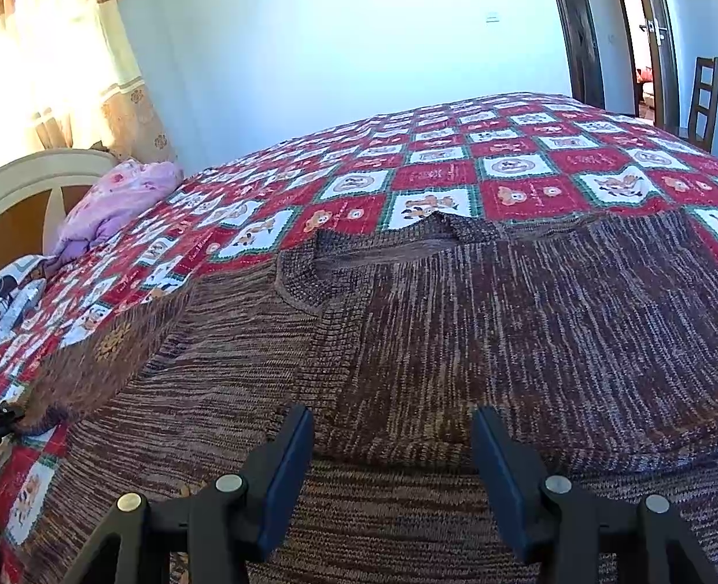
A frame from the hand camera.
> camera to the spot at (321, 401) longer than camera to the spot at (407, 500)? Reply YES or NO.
YES
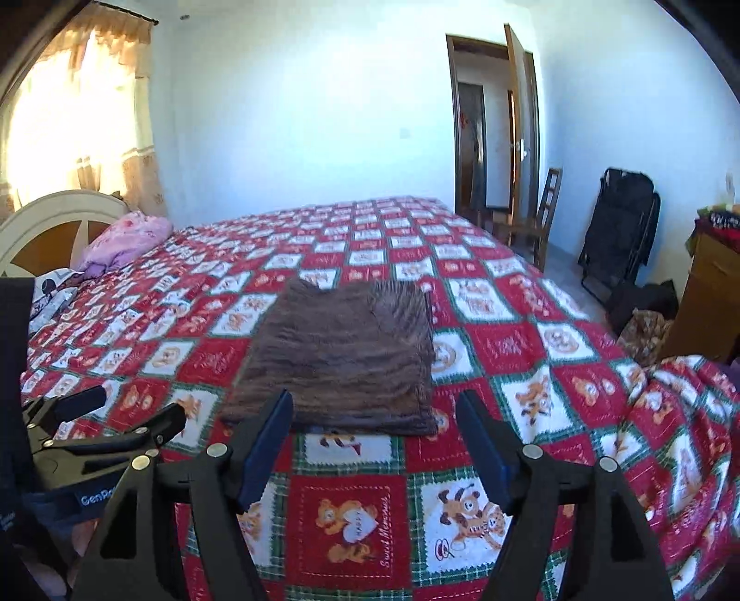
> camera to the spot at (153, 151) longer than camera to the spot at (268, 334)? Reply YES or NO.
YES
